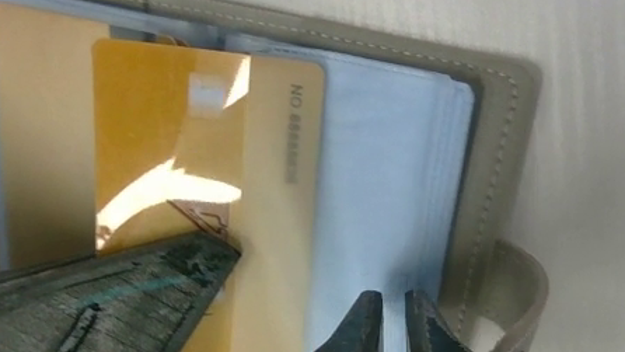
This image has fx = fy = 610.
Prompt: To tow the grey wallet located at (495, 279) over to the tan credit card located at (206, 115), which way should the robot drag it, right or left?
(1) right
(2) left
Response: (2) left

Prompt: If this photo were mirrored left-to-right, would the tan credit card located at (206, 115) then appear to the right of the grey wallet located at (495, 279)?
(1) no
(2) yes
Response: (2) yes

